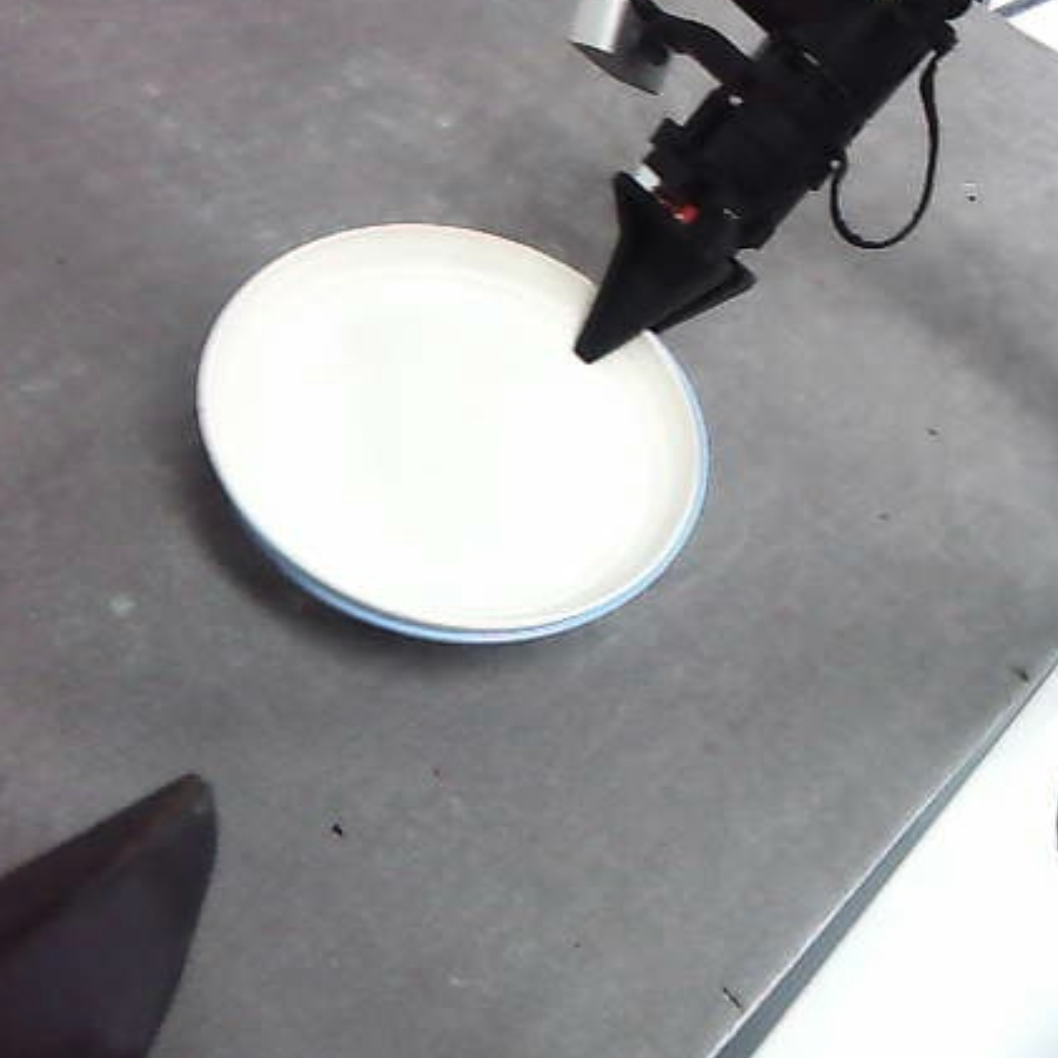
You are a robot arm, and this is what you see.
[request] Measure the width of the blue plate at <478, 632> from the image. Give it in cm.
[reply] ~21.9 centimeters
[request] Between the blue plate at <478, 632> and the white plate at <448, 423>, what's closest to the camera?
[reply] The blue plate
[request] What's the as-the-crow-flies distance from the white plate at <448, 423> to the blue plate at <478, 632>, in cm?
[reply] ~11.4 centimeters
